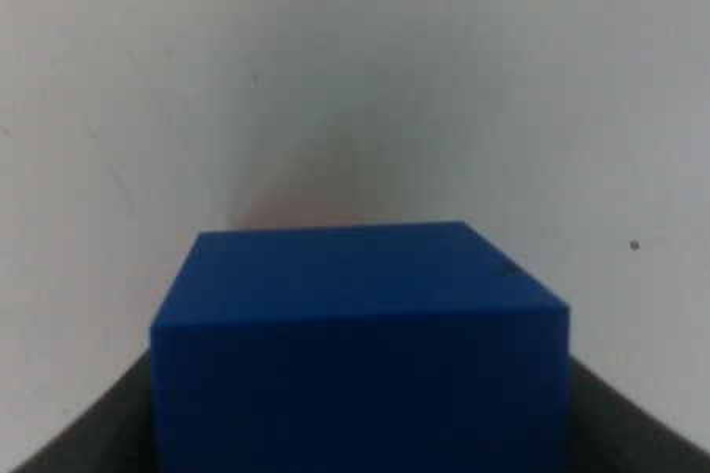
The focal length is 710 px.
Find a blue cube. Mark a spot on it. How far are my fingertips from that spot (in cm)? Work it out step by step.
Where the fingertips would meet: pixel (349, 393), depth ≈ 11.9 cm
Blue cube: pixel (358, 335), depth ≈ 9.6 cm
Forward = object depth - fingertip depth = 9.6 - 11.9 = -2.3 cm
Right of the fingertips ≈ 0.0 cm
Down from the fingertips ≈ -1.4 cm
Distance = sqrt(forward^2 + right^2 + down^2) = sqrt((-2.3)^2 + 0.0^2 + (-1.4)^2) = 2.7 cm
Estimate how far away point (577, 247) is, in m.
0.259
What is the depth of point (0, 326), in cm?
23.7
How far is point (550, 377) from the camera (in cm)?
9.8
